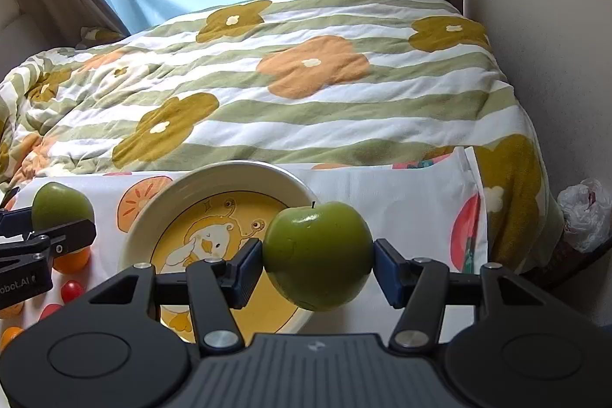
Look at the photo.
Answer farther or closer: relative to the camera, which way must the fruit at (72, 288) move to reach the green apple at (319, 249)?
Closer.
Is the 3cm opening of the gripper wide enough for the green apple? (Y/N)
N.
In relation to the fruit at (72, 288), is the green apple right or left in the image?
Right.
